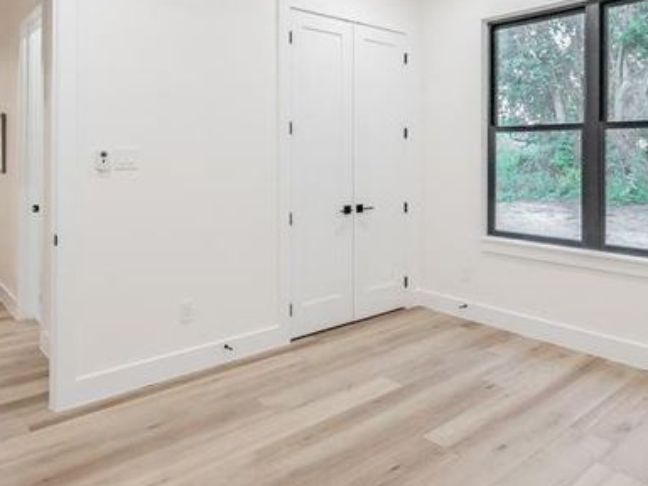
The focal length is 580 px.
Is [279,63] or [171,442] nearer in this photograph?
[171,442]

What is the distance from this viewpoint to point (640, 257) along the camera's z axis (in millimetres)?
3406

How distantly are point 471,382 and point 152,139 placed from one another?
2.31m

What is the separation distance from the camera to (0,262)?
6104 mm

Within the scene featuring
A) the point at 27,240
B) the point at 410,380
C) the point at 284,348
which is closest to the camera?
the point at 410,380

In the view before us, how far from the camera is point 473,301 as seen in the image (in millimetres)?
4560

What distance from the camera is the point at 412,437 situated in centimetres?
282

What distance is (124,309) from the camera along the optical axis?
3.50 metres

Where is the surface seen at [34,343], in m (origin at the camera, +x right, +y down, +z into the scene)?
(-1.91, 0.63, 4.52)

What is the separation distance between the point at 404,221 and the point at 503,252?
935 mm

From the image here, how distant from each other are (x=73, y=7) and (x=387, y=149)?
2420 mm

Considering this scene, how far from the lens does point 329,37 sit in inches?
165

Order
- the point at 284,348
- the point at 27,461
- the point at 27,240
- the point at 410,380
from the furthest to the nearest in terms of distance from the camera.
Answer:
the point at 27,240
the point at 284,348
the point at 410,380
the point at 27,461

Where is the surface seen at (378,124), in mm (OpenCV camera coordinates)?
(476, -977, 4577)

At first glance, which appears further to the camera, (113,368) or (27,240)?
(27,240)

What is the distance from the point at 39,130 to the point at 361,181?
2.30 m

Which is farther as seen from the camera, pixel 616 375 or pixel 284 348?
pixel 284 348

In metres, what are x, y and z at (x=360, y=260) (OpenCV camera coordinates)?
(0.33, 0.11, 4.63)

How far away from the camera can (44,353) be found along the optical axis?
4.28 metres

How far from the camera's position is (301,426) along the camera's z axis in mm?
3019

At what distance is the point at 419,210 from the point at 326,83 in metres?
1.41

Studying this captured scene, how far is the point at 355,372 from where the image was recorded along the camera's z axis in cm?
364

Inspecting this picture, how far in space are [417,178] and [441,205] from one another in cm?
33
